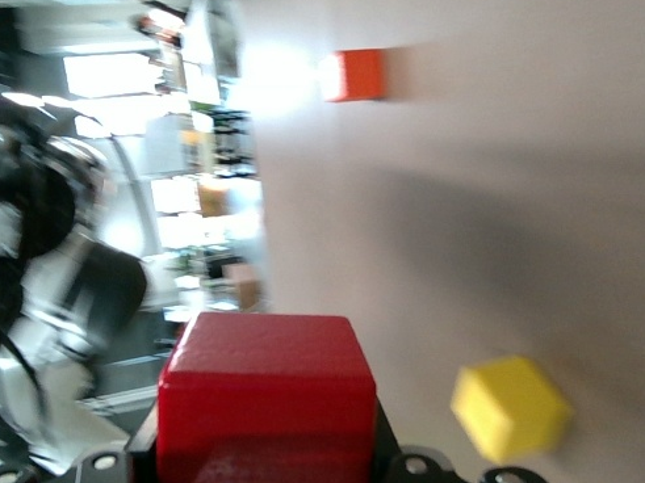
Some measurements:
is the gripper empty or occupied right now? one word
occupied
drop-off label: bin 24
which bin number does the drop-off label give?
the label says bin 24.
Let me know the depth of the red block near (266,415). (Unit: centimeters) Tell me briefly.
11.7 cm from the camera.
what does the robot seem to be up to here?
it seems to be picking up and moving coloured blocks on a table.
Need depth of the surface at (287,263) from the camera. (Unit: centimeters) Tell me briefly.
Maybe 114.1 cm.
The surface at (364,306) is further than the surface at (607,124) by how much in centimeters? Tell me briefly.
42.1 cm, approximately.
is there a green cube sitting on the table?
no, i don't see a green cube on the table.
